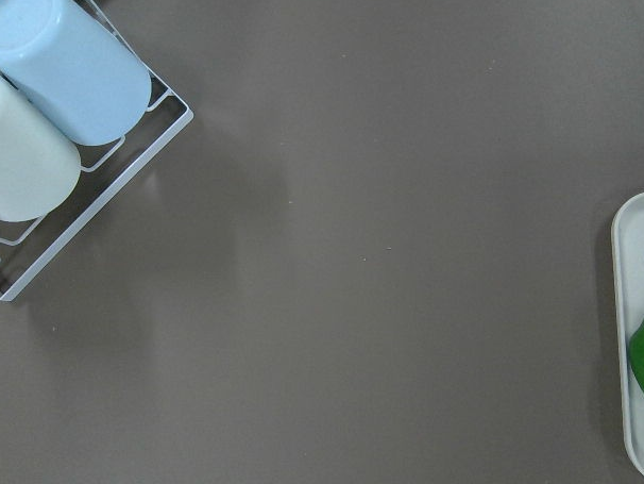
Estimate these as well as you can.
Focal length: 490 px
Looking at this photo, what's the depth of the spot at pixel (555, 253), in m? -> 0.396 m
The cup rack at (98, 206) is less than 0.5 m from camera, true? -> Yes
